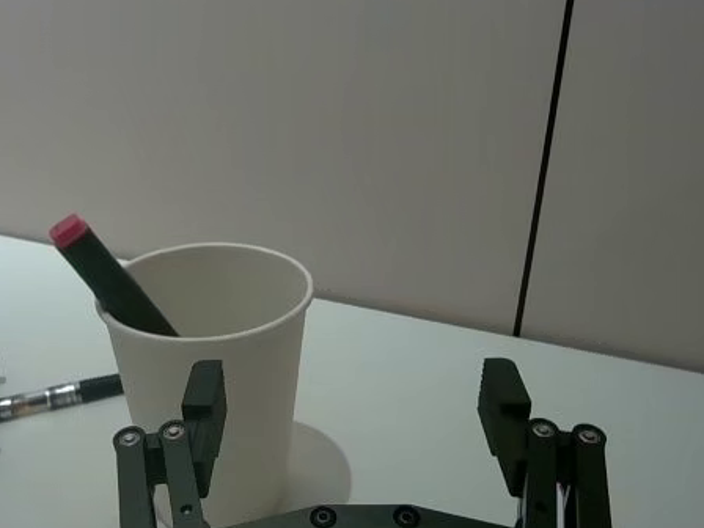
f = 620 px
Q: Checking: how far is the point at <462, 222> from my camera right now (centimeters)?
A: Roughly 43.3 centimeters from the viewpoint.
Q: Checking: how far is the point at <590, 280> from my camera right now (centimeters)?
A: Roughly 42.3 centimeters from the viewpoint.
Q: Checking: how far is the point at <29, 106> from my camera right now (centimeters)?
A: Roughly 50.2 centimeters from the viewpoint.
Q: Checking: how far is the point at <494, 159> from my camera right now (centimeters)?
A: Roughly 40.9 centimeters from the viewpoint.
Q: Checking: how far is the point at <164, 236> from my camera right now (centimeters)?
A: Roughly 51.6 centimeters from the viewpoint.
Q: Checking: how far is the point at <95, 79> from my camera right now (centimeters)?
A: Roughly 47.2 centimeters from the viewpoint.
